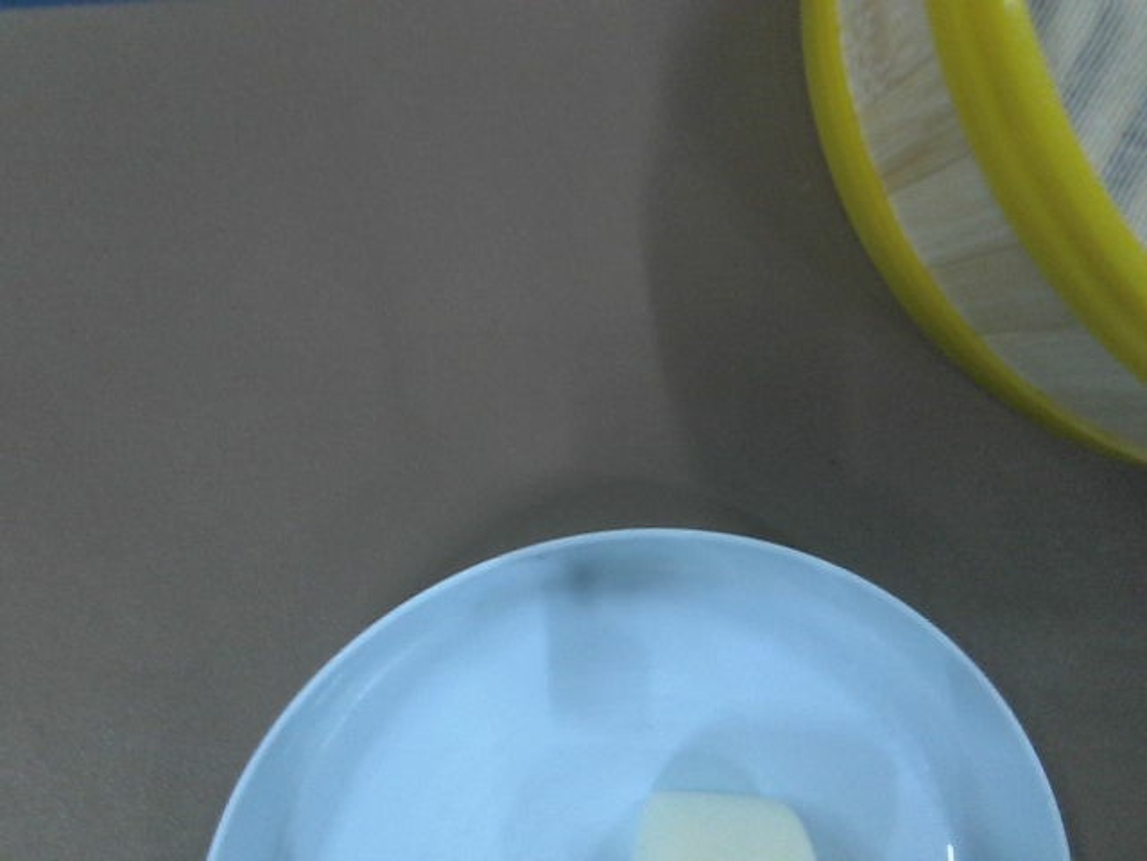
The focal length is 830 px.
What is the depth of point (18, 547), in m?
0.179
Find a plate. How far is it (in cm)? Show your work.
Location: (583, 673)
Edge pixels: (298, 695), (997, 695)
Size in pixels = 997 - 298 = 699 px
Physical size ~ 14.3 cm
Depth = focal length * physical size / size in pixels = 830 * 14.3 / 699 = 17.0 cm
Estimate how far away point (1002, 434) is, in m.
0.192
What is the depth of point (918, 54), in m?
0.142
